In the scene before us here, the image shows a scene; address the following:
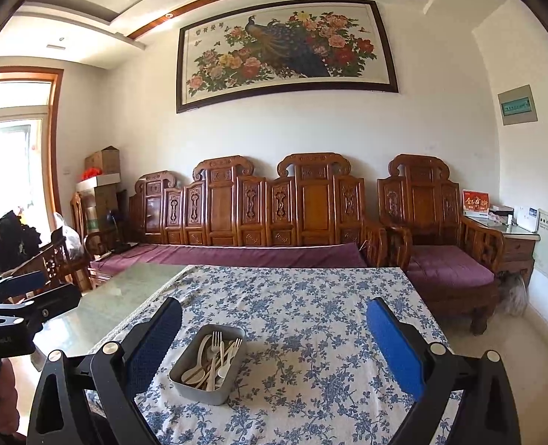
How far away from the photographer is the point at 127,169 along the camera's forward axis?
1.97 m

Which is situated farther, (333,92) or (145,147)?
(145,147)

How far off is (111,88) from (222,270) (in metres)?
2.61

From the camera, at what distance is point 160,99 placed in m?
1.75

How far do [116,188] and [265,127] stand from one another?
1.65 m

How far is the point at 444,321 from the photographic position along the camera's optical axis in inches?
34.43

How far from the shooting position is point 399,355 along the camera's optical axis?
0.07 meters

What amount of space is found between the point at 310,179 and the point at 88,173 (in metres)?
2.11

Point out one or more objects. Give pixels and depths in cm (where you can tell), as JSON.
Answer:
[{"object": "blue-flowered tablecloth", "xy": [313, 321], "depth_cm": 60.9}, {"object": "armchair", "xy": [446, 269], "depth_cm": 95.8}, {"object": "grey metal tin", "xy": [201, 391], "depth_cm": 32.4}, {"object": "glass-topped table", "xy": [109, 302]}]

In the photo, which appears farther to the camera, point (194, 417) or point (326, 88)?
point (326, 88)

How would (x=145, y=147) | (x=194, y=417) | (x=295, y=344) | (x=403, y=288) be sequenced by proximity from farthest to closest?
(x=145, y=147) → (x=403, y=288) → (x=295, y=344) → (x=194, y=417)

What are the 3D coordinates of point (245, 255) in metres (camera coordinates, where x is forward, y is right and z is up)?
(1.463, -0.186, -0.215)

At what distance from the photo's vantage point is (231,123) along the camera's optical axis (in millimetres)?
1680

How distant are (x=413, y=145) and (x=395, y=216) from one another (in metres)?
0.57

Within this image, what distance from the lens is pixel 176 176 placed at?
1872mm

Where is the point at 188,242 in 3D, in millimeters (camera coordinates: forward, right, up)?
(1799, -712, -157)

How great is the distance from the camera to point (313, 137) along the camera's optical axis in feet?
5.18

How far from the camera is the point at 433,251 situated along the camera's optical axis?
1.22 m
